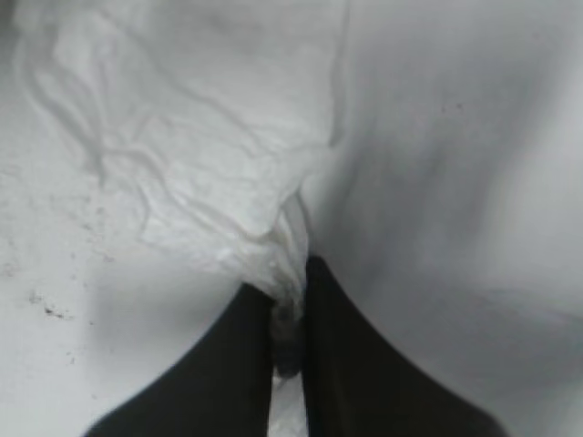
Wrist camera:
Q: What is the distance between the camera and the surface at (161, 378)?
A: around 6.9 cm
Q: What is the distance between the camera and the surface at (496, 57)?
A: around 9.7 cm
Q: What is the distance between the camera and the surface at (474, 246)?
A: around 11.6 cm
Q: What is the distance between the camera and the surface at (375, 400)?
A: around 6.2 cm
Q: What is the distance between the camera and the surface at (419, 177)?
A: around 10.8 cm
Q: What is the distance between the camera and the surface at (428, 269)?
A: around 11.9 cm
